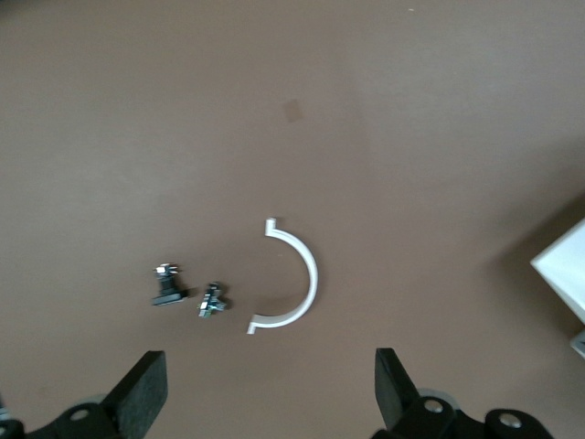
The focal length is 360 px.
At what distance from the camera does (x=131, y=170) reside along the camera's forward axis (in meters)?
0.573

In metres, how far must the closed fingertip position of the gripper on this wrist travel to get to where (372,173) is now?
0.418

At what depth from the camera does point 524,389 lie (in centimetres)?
57.7

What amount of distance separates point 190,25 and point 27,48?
0.266 metres

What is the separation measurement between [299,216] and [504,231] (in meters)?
0.313

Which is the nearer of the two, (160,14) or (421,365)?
(160,14)

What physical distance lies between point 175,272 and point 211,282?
0.212 ft

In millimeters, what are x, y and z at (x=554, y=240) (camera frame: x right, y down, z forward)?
(391, 25, 530)

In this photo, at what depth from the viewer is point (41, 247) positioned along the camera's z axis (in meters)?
0.614

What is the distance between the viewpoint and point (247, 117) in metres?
0.540

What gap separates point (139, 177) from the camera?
57.4 cm

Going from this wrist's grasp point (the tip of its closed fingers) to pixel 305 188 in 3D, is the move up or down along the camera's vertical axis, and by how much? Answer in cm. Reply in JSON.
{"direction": "up", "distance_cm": 11.6}

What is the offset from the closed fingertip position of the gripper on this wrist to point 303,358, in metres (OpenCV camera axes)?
(0.025, 0.168, 0.441)

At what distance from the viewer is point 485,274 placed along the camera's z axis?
21.63 inches

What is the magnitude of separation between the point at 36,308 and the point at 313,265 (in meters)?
0.513

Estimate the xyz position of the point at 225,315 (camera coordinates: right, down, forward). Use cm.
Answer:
(-12.0, 15.6, 60.5)

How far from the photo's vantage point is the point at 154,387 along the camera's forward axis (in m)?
0.137

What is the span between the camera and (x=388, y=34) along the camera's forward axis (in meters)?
0.500

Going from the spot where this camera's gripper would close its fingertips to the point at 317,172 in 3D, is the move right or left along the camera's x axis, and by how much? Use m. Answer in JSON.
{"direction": "right", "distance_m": 0.045}

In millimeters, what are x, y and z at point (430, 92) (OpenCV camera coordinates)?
(196, -189, 509)

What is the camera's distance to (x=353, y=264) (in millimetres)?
567

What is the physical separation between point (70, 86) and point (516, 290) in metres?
0.773

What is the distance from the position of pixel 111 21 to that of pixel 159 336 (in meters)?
0.516

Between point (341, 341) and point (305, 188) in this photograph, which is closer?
point (305, 188)

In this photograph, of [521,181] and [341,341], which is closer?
[521,181]
